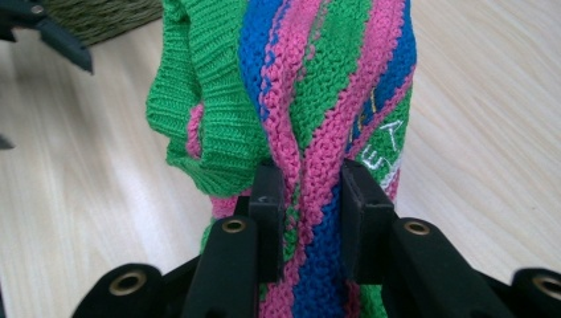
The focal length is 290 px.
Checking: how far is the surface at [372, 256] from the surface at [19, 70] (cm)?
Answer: 38.9
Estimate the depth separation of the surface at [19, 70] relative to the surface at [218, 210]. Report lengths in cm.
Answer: 17.6
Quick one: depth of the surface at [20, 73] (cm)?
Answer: 29.7
